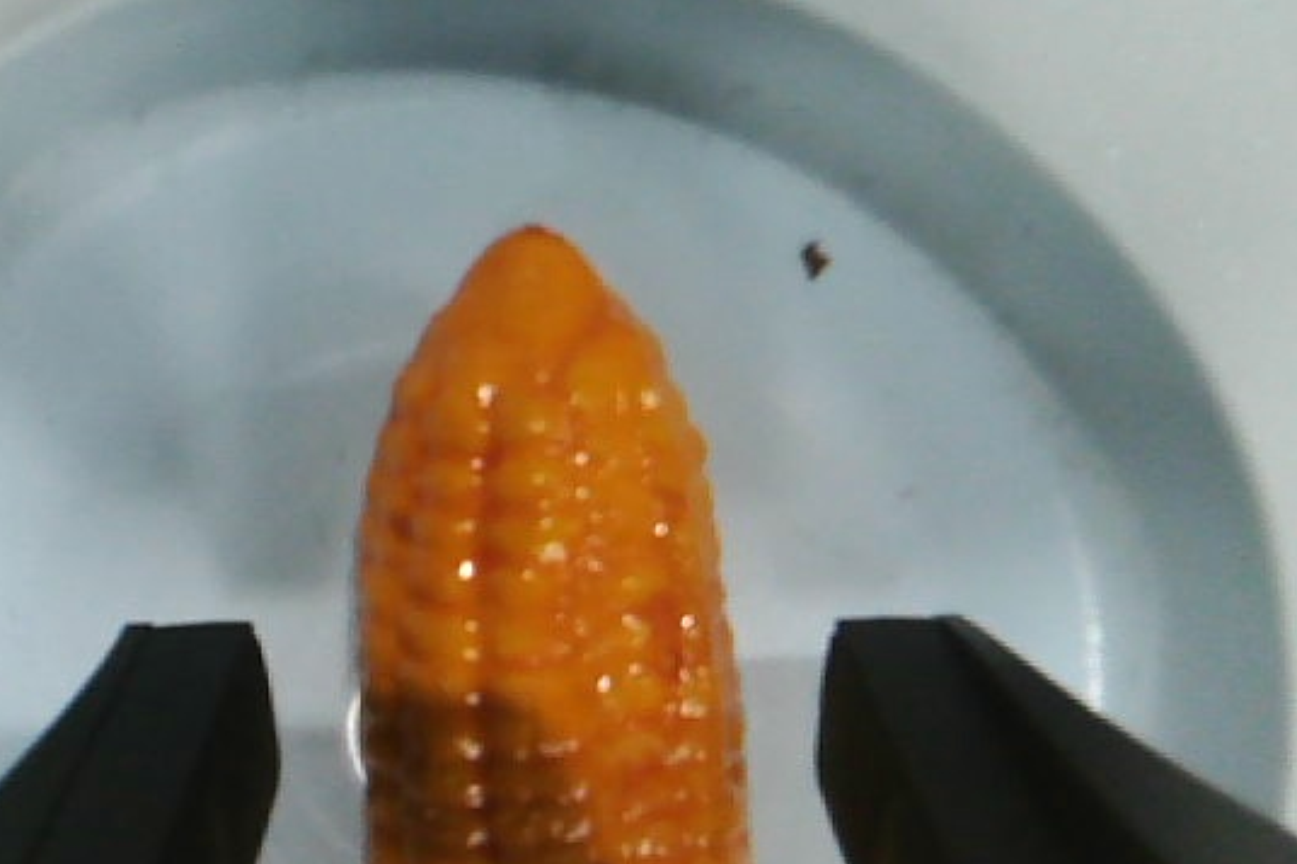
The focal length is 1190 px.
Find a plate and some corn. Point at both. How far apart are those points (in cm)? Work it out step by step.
Plate: pixel (76, 361), depth ≈ 14.1 cm
Corn: pixel (555, 736), depth ≈ 11.2 cm
Difference in the image plane ≈ 6.6 cm
Depth difference = 14.1 − 11.2 = 2.9 cm
Distance = √(difference in the image plane² + depth difference²) = √(6.6² + 2.9²) = 7.2 cm
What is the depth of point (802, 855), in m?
0.154
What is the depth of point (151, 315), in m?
0.140
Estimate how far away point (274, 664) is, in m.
0.148
